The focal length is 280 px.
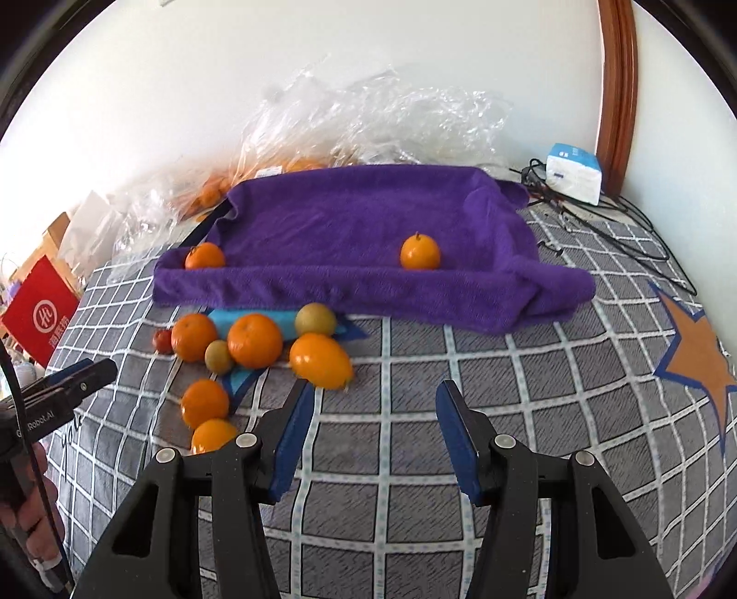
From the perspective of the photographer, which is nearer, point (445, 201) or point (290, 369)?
point (290, 369)

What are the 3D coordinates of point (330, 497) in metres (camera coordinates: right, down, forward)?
(-0.023, 0.096, 0.124)

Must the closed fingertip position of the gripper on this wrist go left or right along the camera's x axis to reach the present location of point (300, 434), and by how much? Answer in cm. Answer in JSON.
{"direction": "left", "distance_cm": 2.6}

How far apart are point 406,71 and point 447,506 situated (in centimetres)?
53.6

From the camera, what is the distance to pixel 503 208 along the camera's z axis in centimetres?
23.2

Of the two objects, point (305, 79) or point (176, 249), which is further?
point (305, 79)

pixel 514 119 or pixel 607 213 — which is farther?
pixel 514 119

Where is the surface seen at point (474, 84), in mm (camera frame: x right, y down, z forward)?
(168, -385, 339)

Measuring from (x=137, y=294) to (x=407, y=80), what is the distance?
0.502m

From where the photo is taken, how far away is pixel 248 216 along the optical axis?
329 mm

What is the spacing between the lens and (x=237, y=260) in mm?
270

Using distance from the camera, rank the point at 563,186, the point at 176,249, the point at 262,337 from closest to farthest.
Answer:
the point at 262,337 → the point at 176,249 → the point at 563,186

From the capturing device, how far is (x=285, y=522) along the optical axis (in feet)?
0.371

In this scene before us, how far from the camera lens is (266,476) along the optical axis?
0.200ft

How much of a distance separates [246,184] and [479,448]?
412 mm

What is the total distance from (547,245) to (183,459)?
307mm

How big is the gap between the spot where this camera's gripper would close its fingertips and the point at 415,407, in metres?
0.040

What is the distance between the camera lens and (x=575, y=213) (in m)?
0.287

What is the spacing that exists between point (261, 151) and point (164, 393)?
15.62 inches

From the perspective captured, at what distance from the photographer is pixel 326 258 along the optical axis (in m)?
0.252

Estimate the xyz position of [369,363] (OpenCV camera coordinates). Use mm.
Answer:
(-3, 32, 180)

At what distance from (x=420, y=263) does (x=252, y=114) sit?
44.8 centimetres

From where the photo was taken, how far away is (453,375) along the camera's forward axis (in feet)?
0.547

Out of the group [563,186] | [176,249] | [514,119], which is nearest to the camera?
[176,249]

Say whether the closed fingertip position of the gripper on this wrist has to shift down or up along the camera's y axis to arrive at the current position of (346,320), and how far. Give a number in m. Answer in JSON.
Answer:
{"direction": "up", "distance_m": 0.031}

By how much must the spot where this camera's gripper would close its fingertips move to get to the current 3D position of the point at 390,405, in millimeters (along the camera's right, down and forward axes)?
(8, 17, 31)

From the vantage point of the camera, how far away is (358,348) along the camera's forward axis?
190 mm
